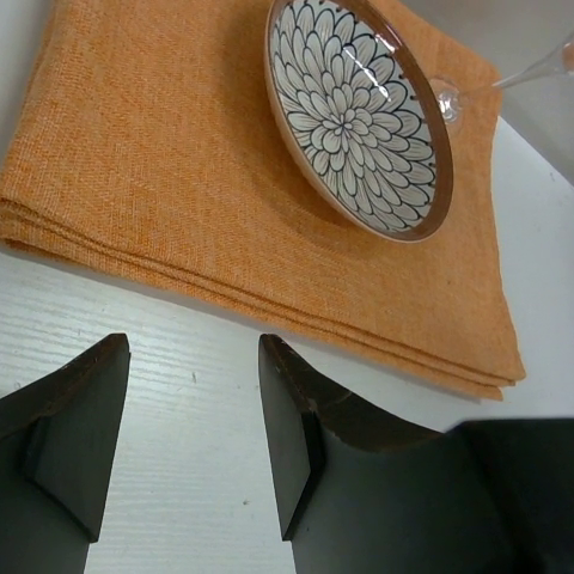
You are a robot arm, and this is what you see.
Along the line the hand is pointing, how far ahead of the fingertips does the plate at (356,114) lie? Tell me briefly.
The plate at (356,114): 265mm.
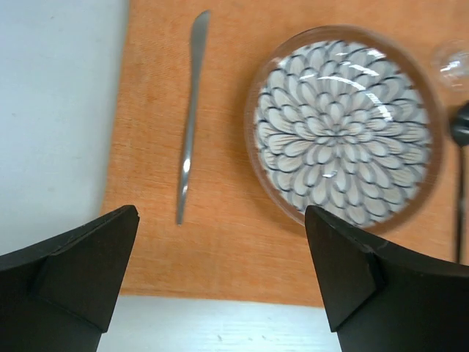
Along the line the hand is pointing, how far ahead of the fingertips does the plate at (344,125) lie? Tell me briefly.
The plate at (344,125): 150mm.
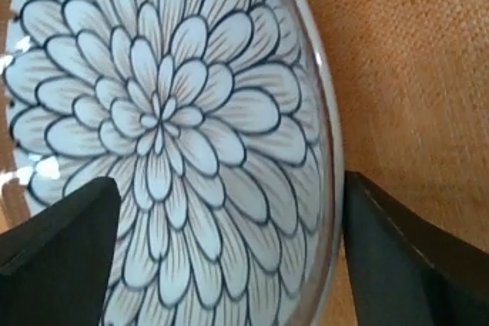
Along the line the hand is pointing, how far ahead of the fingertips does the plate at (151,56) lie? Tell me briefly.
The plate at (151,56): 80mm.
